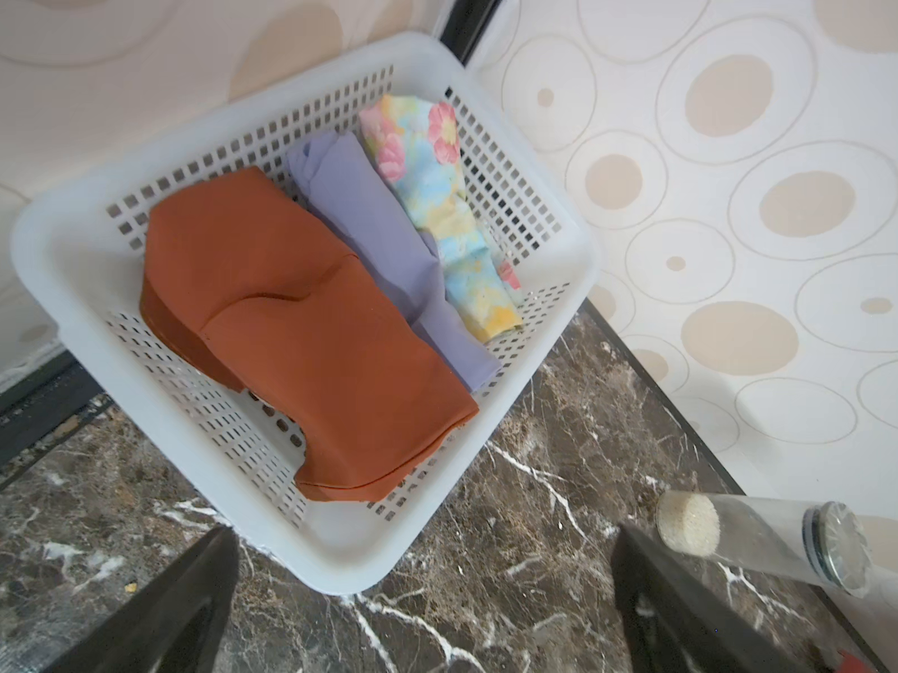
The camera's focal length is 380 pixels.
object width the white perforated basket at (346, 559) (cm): 35.8
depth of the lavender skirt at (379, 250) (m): 0.296
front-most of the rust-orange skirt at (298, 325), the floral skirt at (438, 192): rust-orange skirt
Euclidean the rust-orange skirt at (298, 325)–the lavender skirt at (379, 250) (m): 0.096
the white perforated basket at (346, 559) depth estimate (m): 0.213
